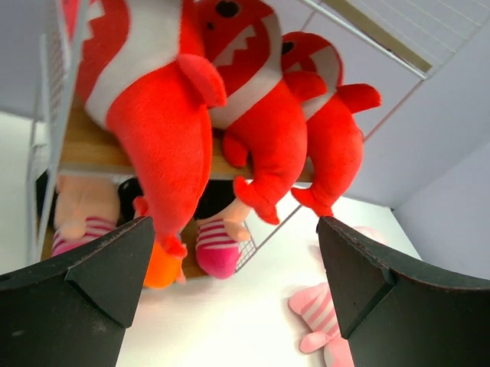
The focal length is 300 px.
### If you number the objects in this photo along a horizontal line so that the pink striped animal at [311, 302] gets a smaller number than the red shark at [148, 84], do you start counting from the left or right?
Right

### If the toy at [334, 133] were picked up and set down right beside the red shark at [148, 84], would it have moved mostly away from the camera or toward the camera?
Toward the camera

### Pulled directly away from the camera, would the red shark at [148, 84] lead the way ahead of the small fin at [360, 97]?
No

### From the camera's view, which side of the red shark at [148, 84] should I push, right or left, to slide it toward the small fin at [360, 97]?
Left

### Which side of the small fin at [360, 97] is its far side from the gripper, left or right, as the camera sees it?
Right

